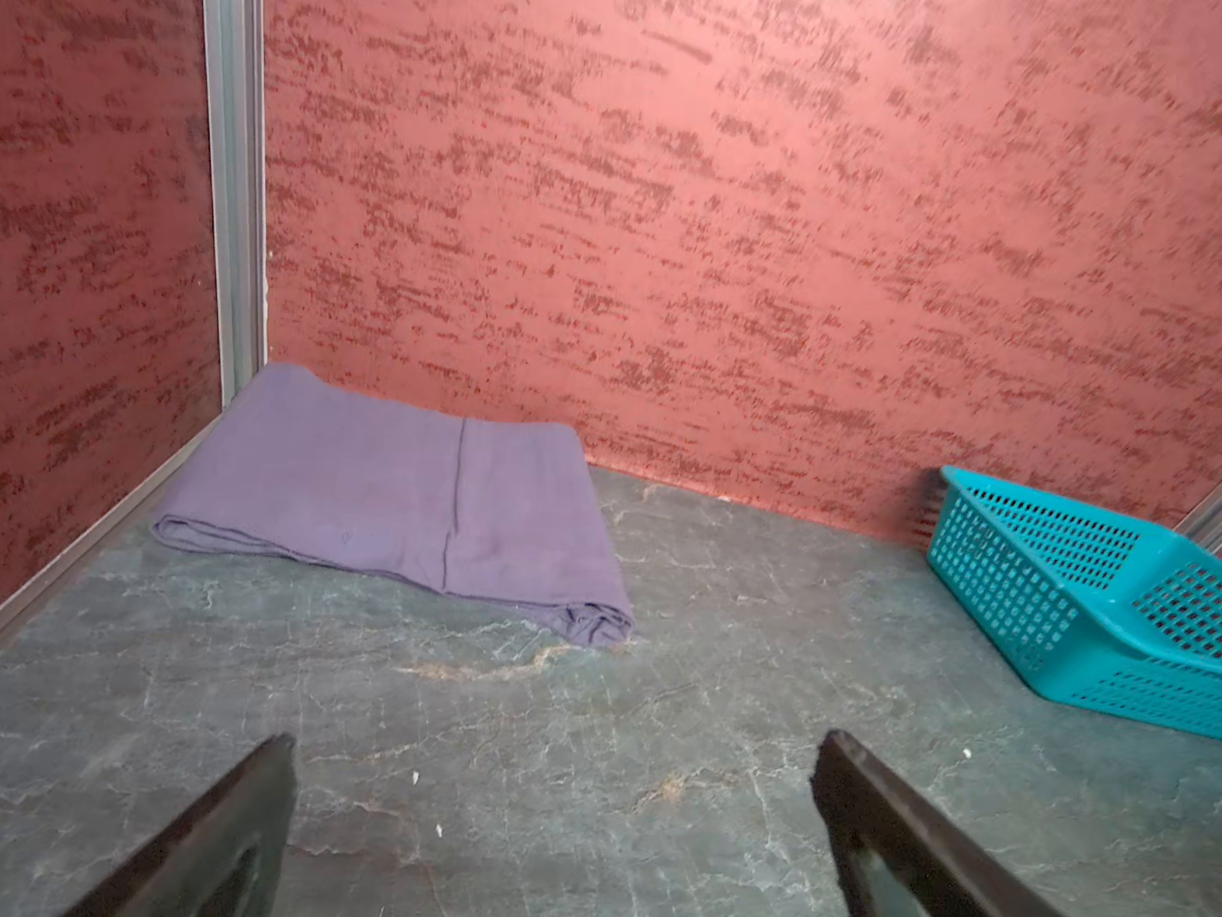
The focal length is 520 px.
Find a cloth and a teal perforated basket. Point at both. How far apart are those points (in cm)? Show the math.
Cloth: pixel (329, 477), depth ~ 42.7 cm
Teal perforated basket: pixel (1174, 656), depth ~ 41.4 cm
Offset in the image plane ~ 68.8 cm
Depth offset = 42.7 - 41.4 = 1.3 cm
Distance = sqrt(offset in the image plane**2 + depth offset**2) = sqrt(68.8**2 + 1.3**2) = 68.8 cm
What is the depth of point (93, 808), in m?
0.241
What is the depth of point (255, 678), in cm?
31.0
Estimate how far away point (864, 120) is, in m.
0.468
